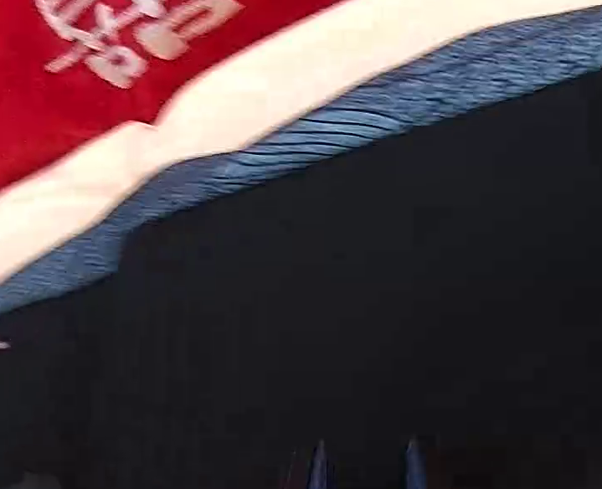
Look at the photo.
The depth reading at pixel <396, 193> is 0.177 m.
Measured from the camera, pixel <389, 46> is 0.218 m away.
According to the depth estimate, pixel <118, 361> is 0.238 m from the camera.
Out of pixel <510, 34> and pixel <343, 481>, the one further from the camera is pixel <510, 34>.
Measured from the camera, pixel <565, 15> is 0.166 m away.
